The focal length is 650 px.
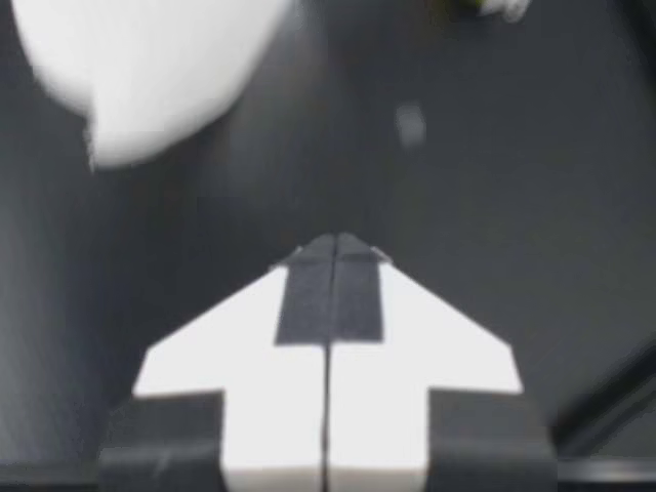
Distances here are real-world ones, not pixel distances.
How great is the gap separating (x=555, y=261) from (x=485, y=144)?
10.1 centimetres

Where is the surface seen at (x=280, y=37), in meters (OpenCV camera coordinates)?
(-0.029, -0.143, 0.426)

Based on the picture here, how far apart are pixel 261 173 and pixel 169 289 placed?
0.302 feet

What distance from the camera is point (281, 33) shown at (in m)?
0.43

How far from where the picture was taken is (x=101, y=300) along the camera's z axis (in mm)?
368

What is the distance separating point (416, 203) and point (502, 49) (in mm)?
144

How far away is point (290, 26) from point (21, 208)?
20.4 centimetres

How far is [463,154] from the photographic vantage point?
1.527 ft

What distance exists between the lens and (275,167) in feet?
1.35

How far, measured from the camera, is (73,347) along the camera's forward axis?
360mm

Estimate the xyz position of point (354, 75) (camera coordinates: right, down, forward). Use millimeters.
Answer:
(20, -122, 442)

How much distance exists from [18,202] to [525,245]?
0.33 meters

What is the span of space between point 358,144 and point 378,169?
22 millimetres

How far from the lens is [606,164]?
0.51m

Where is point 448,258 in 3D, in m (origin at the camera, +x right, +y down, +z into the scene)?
(0.085, 0.002, 0.448)

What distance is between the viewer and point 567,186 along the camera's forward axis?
19.47 inches

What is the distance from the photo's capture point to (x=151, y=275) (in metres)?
0.38

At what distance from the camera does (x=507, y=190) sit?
474 mm
